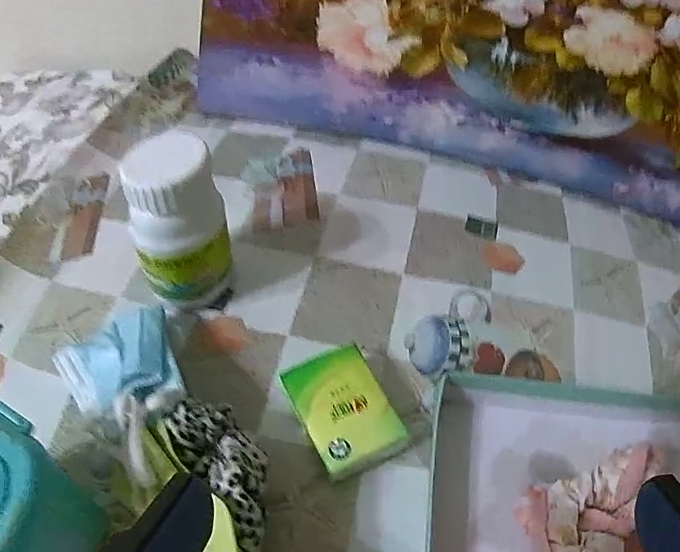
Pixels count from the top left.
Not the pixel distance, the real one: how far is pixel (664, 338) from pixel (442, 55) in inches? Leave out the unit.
11

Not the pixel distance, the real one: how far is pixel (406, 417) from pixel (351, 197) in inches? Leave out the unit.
7

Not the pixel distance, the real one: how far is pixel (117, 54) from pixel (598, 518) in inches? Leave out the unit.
26

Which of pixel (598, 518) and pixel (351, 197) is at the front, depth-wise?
pixel (598, 518)

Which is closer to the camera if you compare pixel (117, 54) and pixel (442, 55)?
pixel (442, 55)

